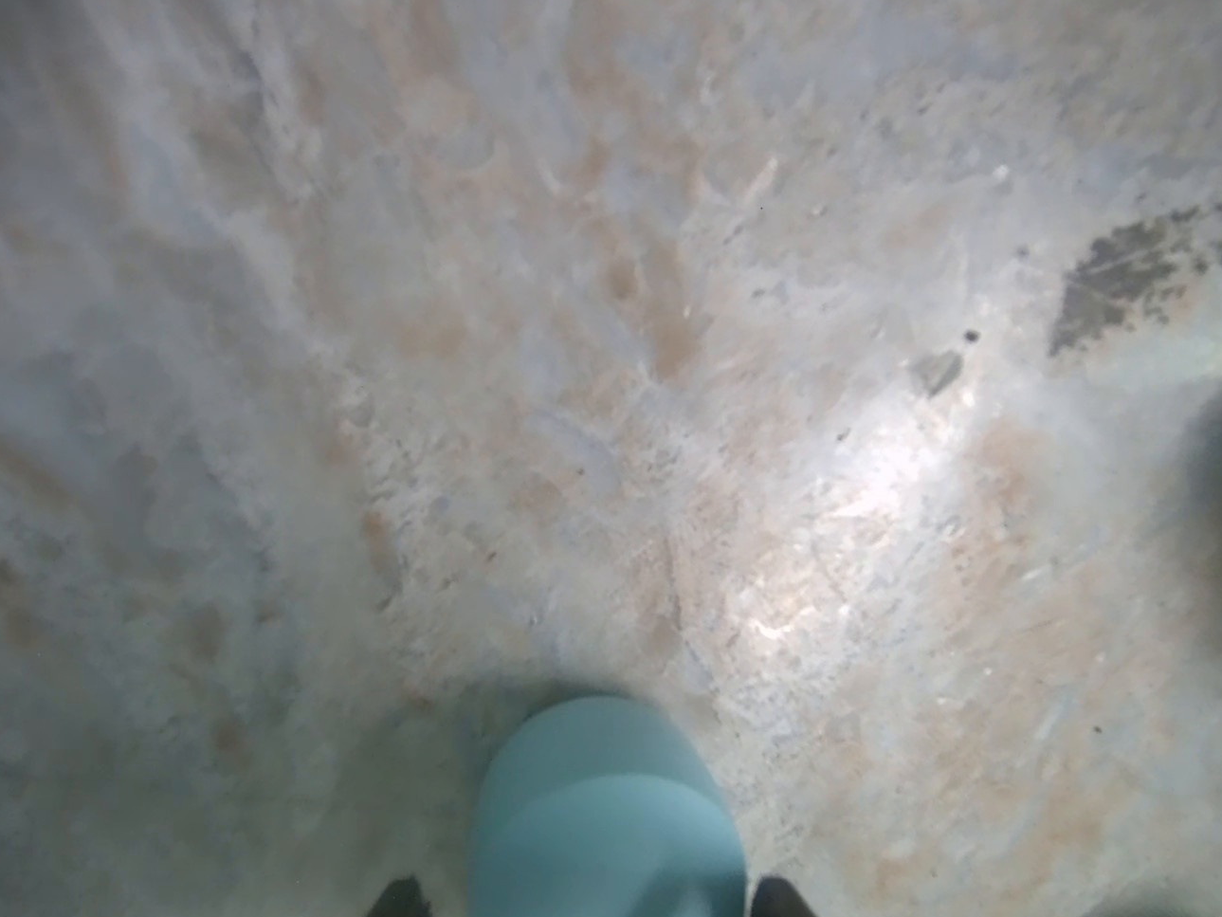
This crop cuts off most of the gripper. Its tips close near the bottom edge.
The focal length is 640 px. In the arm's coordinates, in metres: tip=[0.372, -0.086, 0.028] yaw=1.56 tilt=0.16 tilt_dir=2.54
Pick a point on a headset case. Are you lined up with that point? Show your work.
Headset case: pixel (606, 895)
Going straight down, the gripper lands at: (586, 902)
Gap right in the image ≈ 0.002 m
Gap up in the image ≈ 0.011 m
Image right, in the arm's axes = (cos(yaw), sin(yaw)) = (cos(1.56), sin(1.56)) = (0.011, 1.000)
Image up, in the arm's axes = (-sin(yaw), cos(yaw)) = (-1.000, 0.011)
Move = gap right · image right + gap up · image up = 0.002 · (0.011, 1.000) + 0.011 · (-1.000, 0.011) = (-0.011, 0.002) m
Target = tip + move = (0.372, -0.086) + (-0.011, 0.002) = (0.361, -0.084) m
Length of the move = √((-0.011)² + 0.002²) = 0.011 m
Lined up (within 0.02 m)? 0.011 < 0.02, so yes
